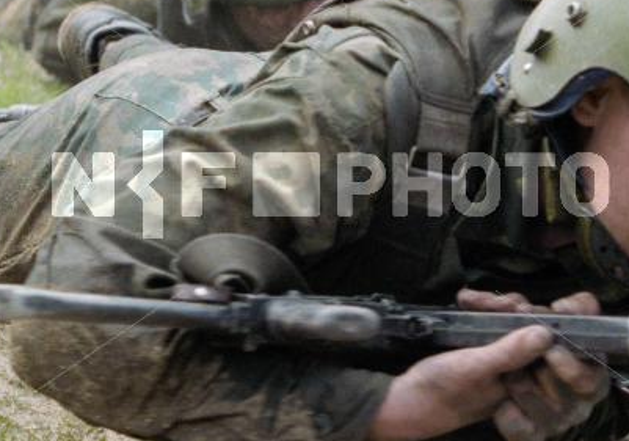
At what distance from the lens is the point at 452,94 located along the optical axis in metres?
5.72

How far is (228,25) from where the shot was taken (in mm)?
11764

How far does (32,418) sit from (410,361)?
94 cm

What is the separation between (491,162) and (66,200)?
1105 mm

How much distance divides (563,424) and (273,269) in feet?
1.85

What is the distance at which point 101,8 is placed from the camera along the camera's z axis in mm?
9650

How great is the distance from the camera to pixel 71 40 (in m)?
9.47

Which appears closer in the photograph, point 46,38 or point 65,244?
point 65,244

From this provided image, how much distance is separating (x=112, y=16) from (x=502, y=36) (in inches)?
144

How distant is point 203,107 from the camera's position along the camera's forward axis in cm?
618

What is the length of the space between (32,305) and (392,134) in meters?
0.94

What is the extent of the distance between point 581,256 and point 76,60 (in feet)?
13.2

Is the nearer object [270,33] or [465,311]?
[465,311]

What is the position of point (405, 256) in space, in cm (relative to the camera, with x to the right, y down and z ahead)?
(16, 6, 582)

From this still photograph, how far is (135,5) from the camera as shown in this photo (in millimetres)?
12891

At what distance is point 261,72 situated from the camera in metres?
5.96

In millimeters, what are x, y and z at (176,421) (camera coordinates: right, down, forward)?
(-235, 341, 5524)

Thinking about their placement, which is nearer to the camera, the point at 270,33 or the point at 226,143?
the point at 226,143

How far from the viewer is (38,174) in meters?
7.36

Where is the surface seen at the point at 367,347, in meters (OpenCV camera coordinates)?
(0.09, 0.22, 5.66)

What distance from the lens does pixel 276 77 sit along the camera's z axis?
5.72m
